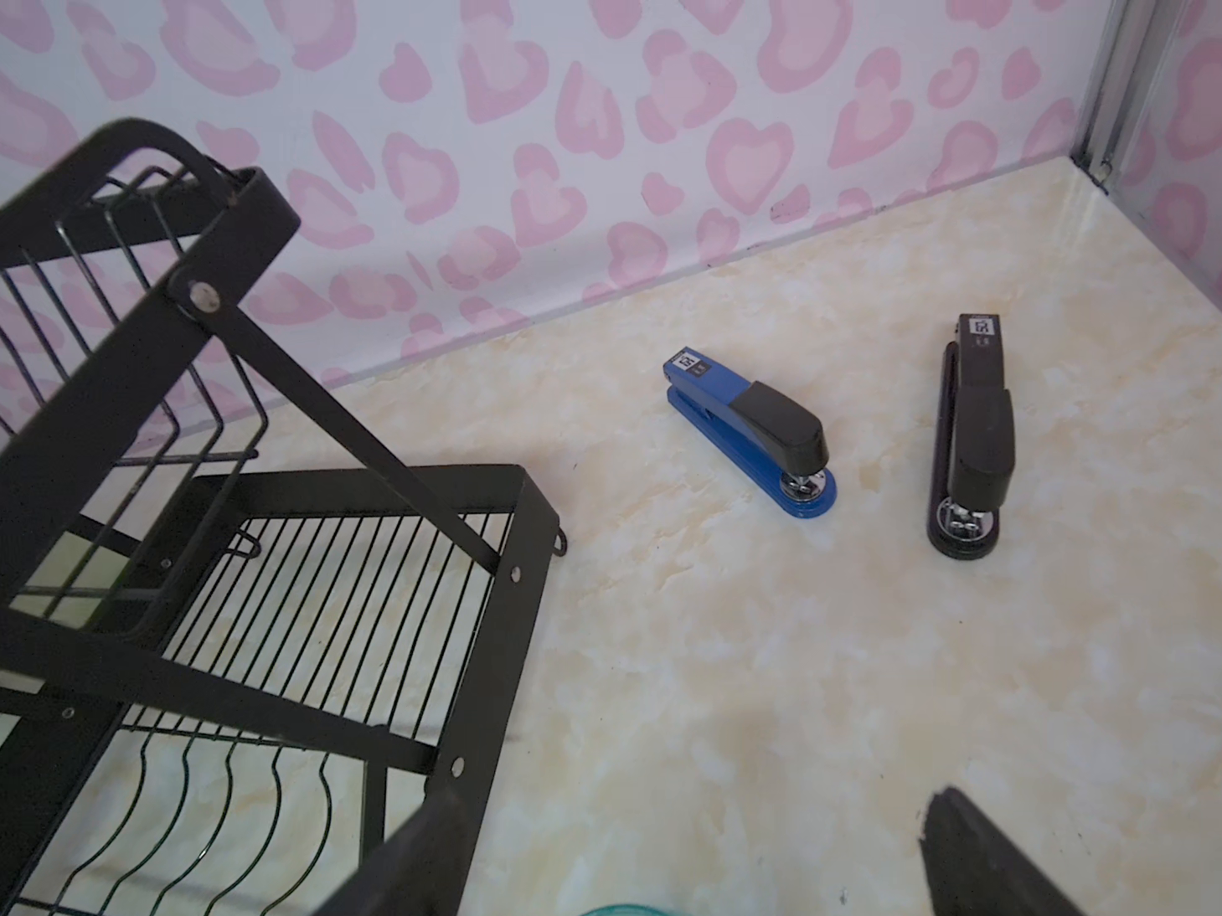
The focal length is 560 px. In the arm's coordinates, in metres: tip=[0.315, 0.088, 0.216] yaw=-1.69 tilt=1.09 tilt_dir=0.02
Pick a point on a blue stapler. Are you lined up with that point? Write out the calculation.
Blue stapler: pixel (755, 424)
Spot straight below the gripper: (797, 886)
Offset right in the image ≈ 0.007 m (as if seen from straight overhead; perspective puts the point's pixel left of the landing spot)
Offset up in the image ≈ 0.213 m
Image right, in the arm's axes = (cos(yaw), sin(yaw)) = (cos(-1.69), sin(-1.69)) = (-0.119, -0.993)
Image up, in the arm's axes = (-sin(yaw), cos(yaw)) = (0.993, -0.119)
Move = offset right * image right + offset up * image up = 0.007 * (-0.119, -0.993) + 0.213 * (0.993, -0.119) = (0.211, -0.032) m
New position = tip + move = (0.315, 0.088) + (0.211, -0.032) = (0.526, 0.056) m
Length of the move = sqrt(0.211^2 + (-0.032)^2) = 0.213 m
Lined up (within 0.02 m)? 0.213 >= 0.02, so no
